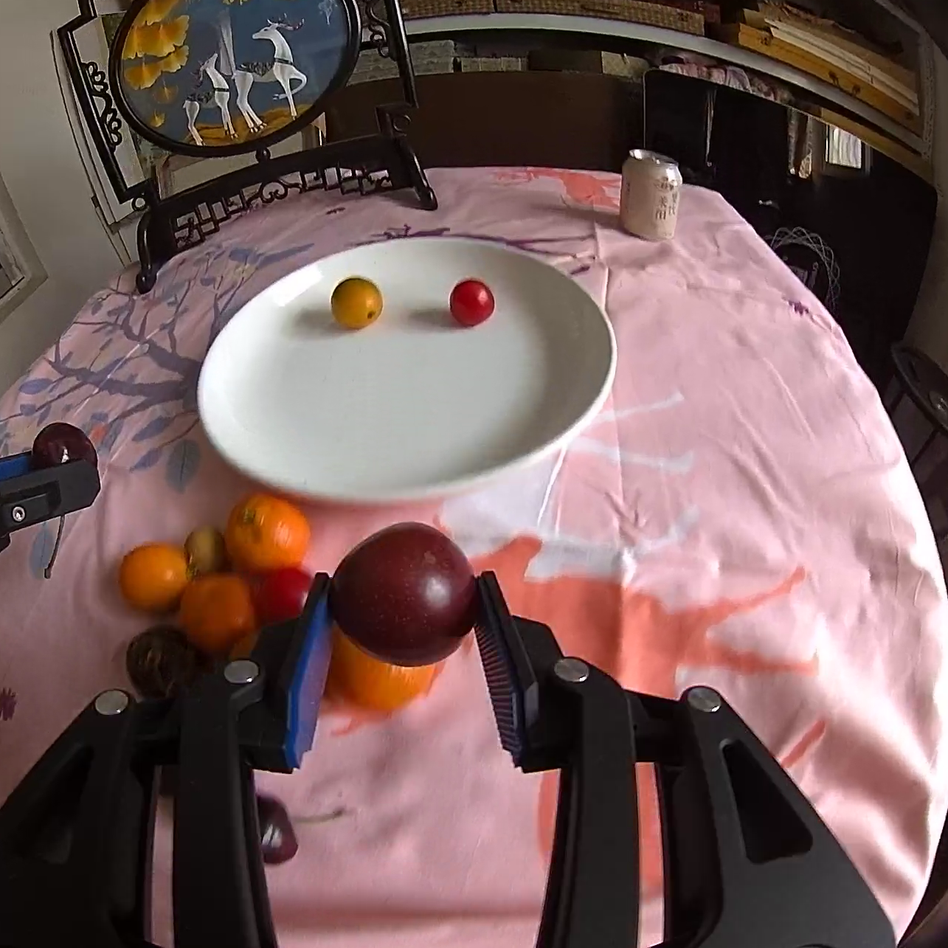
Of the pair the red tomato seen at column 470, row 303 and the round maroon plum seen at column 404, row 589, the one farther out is the red tomato.
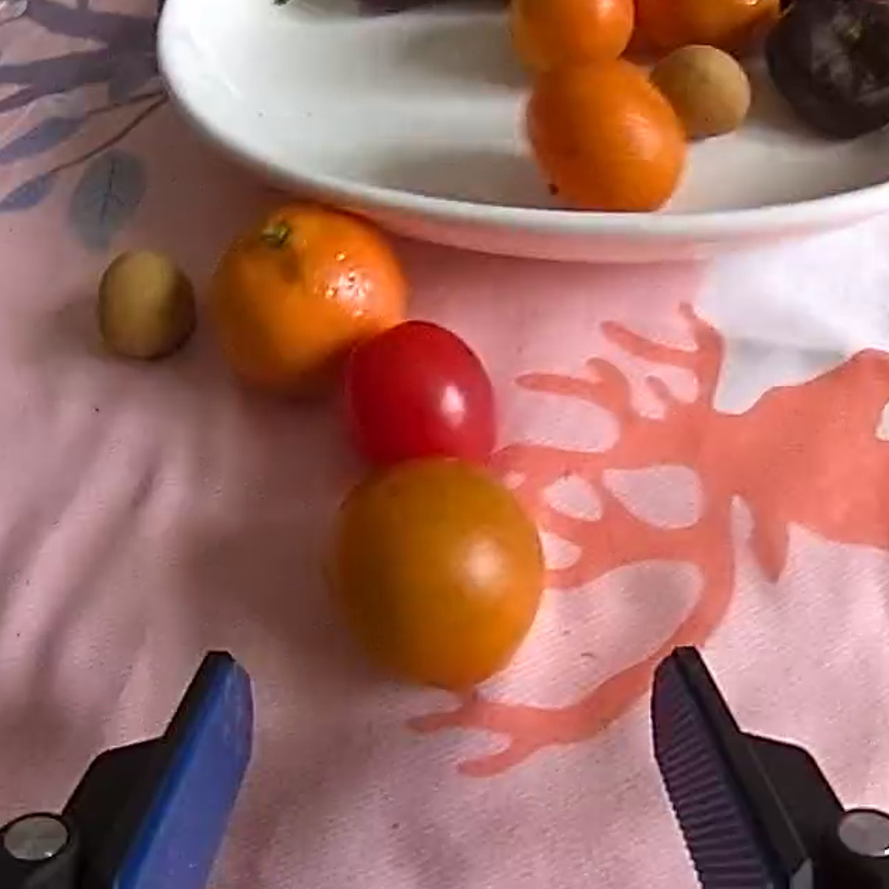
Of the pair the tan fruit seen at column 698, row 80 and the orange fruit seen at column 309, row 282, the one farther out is the tan fruit.
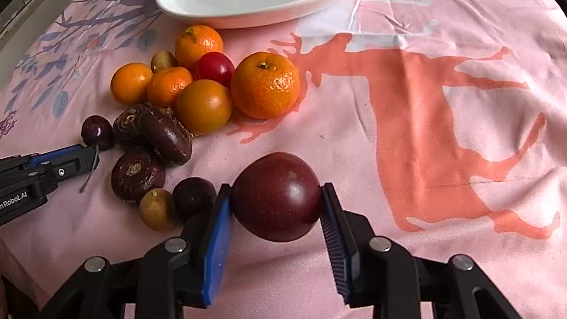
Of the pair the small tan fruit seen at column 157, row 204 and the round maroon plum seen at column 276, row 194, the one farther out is the small tan fruit.
